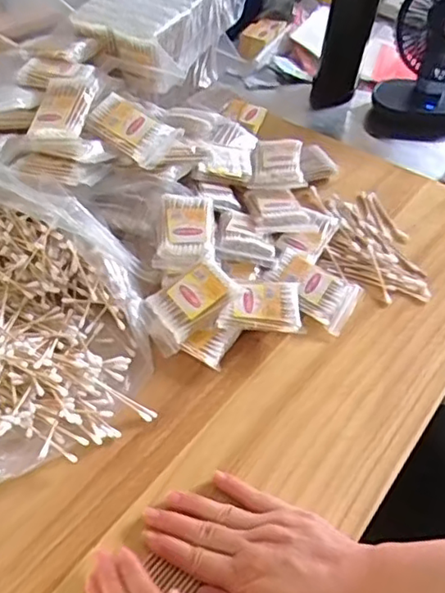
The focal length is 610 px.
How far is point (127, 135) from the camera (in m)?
0.608
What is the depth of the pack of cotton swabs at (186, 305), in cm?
56.8
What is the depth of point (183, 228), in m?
0.599
